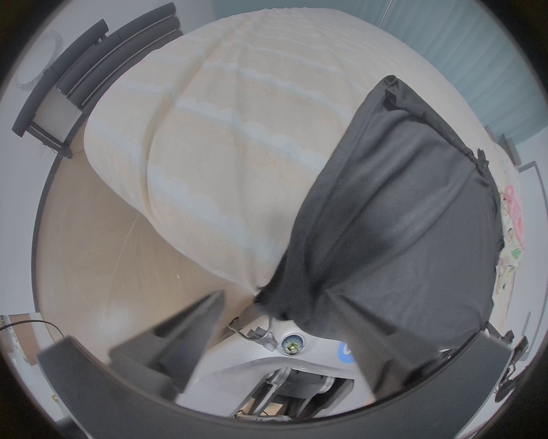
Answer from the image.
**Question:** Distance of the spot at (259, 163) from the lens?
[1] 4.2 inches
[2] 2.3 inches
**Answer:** 1

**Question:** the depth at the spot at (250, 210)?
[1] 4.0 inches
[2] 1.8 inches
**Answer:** 1

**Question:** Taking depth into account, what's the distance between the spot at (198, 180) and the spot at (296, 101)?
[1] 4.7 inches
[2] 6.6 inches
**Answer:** 1

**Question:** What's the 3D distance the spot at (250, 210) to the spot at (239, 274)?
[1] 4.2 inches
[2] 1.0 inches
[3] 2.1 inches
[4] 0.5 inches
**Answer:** 3

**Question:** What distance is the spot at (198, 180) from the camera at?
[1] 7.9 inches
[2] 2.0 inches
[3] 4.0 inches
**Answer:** 3

